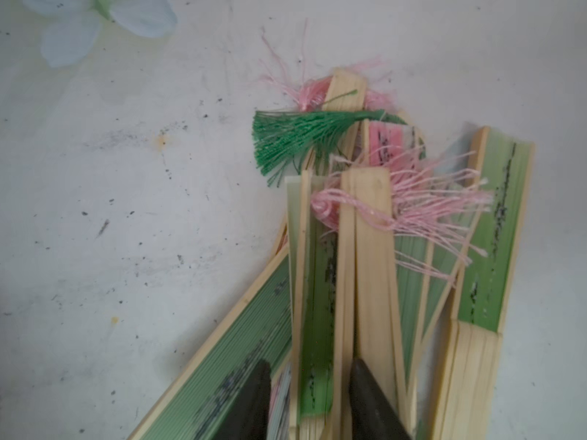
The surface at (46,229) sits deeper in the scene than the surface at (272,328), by 4 cm.
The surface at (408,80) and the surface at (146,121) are 17 cm apart.
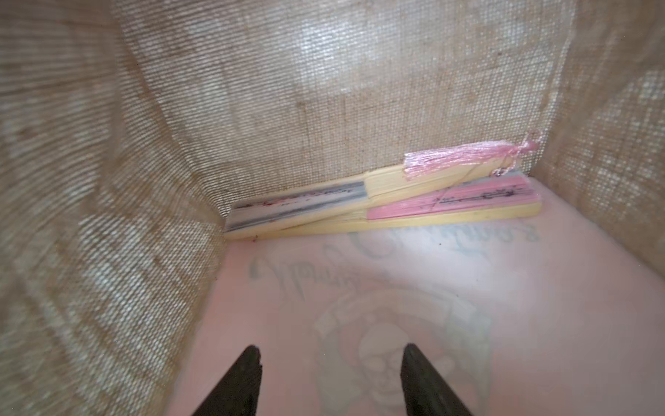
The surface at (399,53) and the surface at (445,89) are 4 cm apart.
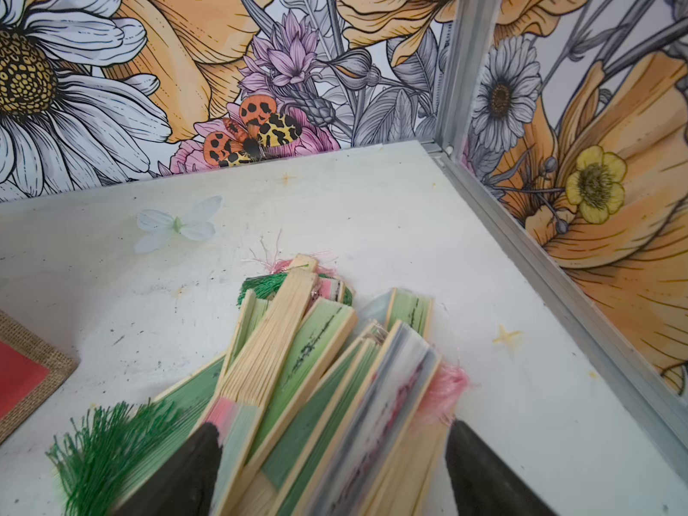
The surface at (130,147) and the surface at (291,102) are 25 cm apart.
